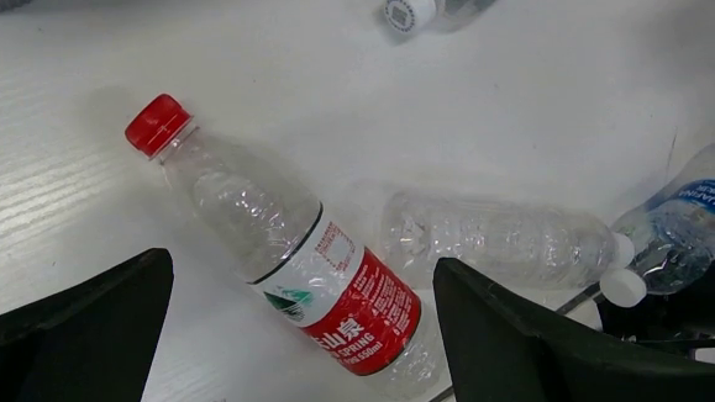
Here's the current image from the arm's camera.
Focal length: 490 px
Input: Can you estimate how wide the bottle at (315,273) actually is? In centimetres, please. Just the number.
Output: 5.7
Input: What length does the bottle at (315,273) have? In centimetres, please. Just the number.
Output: 22.3
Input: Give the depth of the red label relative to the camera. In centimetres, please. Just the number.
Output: 26.3
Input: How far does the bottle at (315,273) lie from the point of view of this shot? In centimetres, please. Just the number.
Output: 25.0
